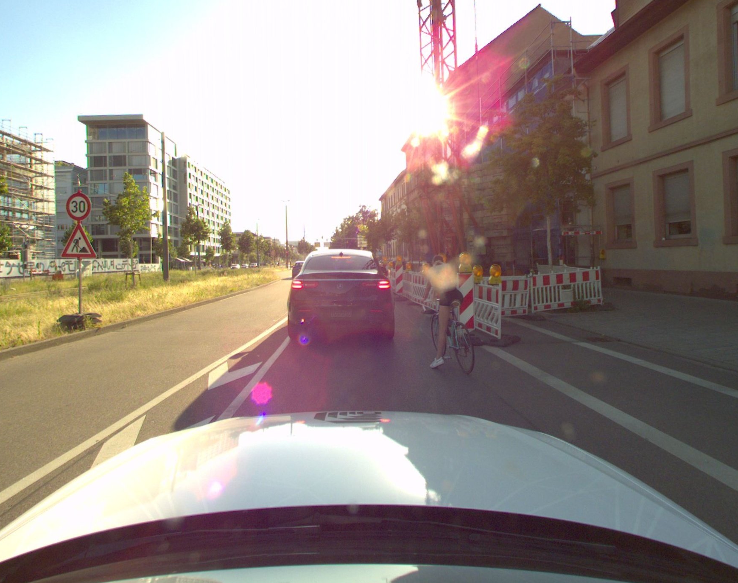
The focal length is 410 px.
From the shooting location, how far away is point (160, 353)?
6741 millimetres

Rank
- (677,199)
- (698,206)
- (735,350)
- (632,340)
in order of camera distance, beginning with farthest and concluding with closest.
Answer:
(677,199) > (698,206) > (632,340) > (735,350)

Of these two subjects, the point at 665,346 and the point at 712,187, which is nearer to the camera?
the point at 665,346

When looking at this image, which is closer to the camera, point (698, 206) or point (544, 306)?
point (544, 306)

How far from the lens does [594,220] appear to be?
53.0 ft

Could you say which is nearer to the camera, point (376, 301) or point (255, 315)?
point (376, 301)

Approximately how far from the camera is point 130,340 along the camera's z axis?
772cm

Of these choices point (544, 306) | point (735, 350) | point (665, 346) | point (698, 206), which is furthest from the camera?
point (698, 206)

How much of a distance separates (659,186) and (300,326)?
1215 centimetres

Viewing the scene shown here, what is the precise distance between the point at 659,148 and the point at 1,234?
39.9 m

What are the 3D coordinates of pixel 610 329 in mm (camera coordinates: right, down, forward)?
(4880, 710, 8869)

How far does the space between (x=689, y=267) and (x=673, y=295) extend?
0.89 meters

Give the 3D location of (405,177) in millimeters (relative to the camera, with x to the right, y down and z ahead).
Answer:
(4334, -14489, 51841)

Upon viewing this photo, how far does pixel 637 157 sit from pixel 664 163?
3.87ft

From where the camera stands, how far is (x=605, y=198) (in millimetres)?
15441

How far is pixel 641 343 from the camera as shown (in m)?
7.57

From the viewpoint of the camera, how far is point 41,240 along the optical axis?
193ft

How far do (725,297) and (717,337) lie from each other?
4.95 metres

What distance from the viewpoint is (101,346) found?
729cm

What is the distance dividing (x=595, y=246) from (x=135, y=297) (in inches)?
657

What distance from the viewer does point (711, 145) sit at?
11224 mm

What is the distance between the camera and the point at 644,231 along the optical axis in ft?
45.1

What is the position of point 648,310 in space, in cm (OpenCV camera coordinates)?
(664, 40, 1046)
